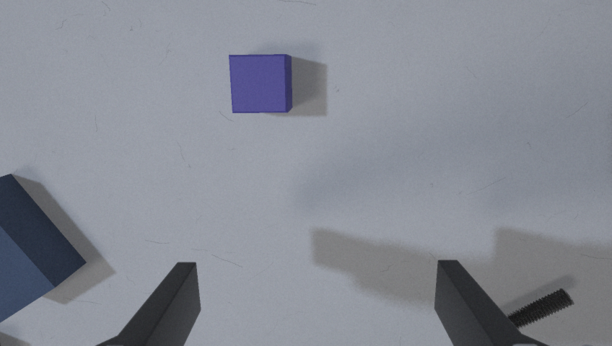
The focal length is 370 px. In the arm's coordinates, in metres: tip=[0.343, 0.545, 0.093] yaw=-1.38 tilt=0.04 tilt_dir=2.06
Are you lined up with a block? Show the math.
Block: at (29, 250)
Going straight down, the gripper lands at: (319, 220)
Error right in the image ≈ -0.154 m
Error up in the image ≈ -0.009 m
Image right, in the arm's axes = (cos(yaw), sin(yaw)) = (cos(-1.38), sin(-1.38)) = (0.190, -0.982)
Image up, in the arm's axes = (-sin(yaw), cos(yaw)) = (0.982, 0.190)
Move = error right × image right + error up × image up = -0.154 × (0.190, -0.982) + (-0.009) × (0.982, 0.190) = (-0.038, 0.150) m
Goal = tip + move = (0.343, 0.545) + (-0.038, 0.150) = (0.305, 0.695) m
Length of the move = √((-0.038)² + 0.150²) = 0.155 m
Lined up (within 0.02 m)? 0.155 ≥ 0.02, so no
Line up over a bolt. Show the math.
Bolt: at (541, 308)
Going straight down, the gripper lands at: (319, 220)
Error right in the image ≈ 0.120 m
Error up in the image ≈ -0.045 m
Image right, in the arm's axes = (cos(yaw), sin(yaw)) = (cos(-1.38), sin(-1.38)) = (0.190, -0.982)
Image up, in the arm's axes = (-sin(yaw), cos(yaw)) = (0.982, 0.190)
Move = error right × image right + error up × image up = 0.120 × (0.190, -0.982) + (-0.045) × (0.982, 0.190) = (-0.021, -0.126) m
Goal = tip + move = (0.343, 0.545) + (-0.021, -0.126) = (0.322, 0.419) m
Length of the move = √((-0.021)² + (-0.126)²) = 0.128 m
Lined up to begin with (within 0.02 m)? 0.128 ≥ 0.02, so no
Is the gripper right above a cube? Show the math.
Cube: at (260, 83)
Going straight down, the gripper lands at: (319, 220)
Error right in the image ≈ -0.025 m
Error up in the image ≈ 0.076 m
Image right, in the arm's axes = (cos(yaw), sin(yaw)) = (cos(-1.38), sin(-1.38)) = (0.190, -0.982)
Image up, in the arm's axes = (-sin(yaw), cos(yaw)) = (0.982, 0.190)
Move = error right × image right + error up × image up = -0.025 × (0.190, -0.982) + 0.076 × (0.982, 0.190) = (0.070, 0.039) m
Goal = tip + move = (0.343, 0.545) + (0.070, 0.039) = (0.413, 0.584) m
Length of the move = √(0.070² + 0.039²) = 0.080 m
Lined up (within 0.02 m)? 0.080 ≥ 0.02, so no
